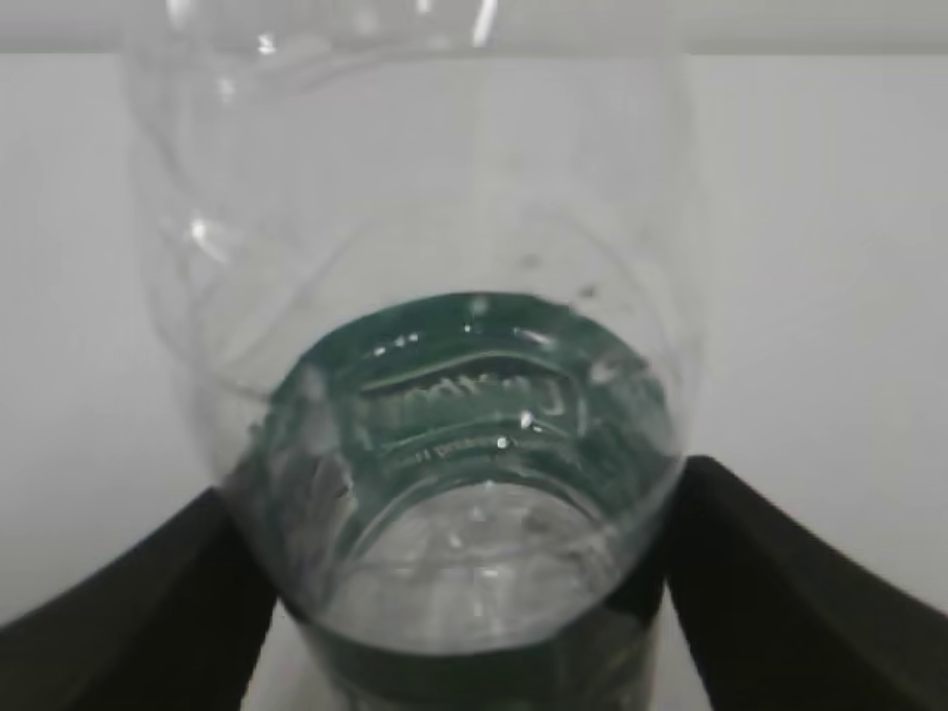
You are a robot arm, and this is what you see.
How far laterally do the gripper fingers have to travel to be aligned with the bottle at 422,240?
Answer: left: 15 mm
how far forward must the claw go to be level with the bottle at 422,240
1) 123 mm
2) 177 mm
Answer: 2) 177 mm
